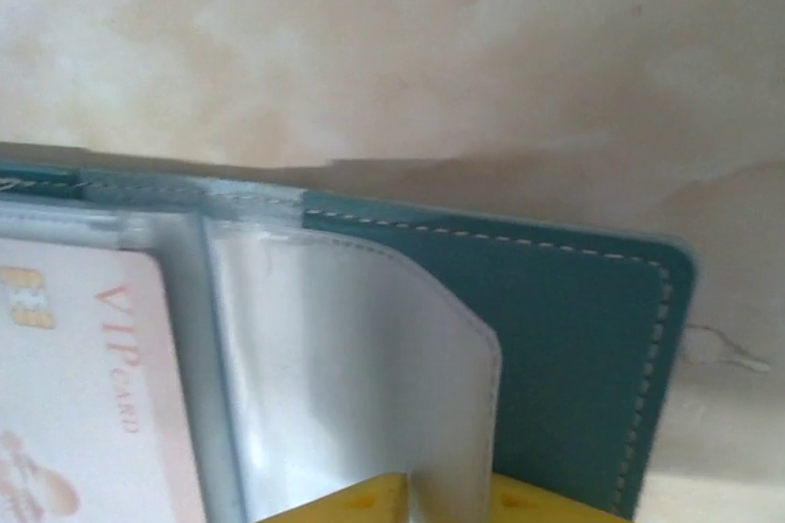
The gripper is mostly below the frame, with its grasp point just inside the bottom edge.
gripper lateral delta to the pale credit card near <101, 500>: 7.1 centimetres left
hand-cam up/down offset from the gripper axis to the pale credit card near <101, 500>: 1.5 centimetres down
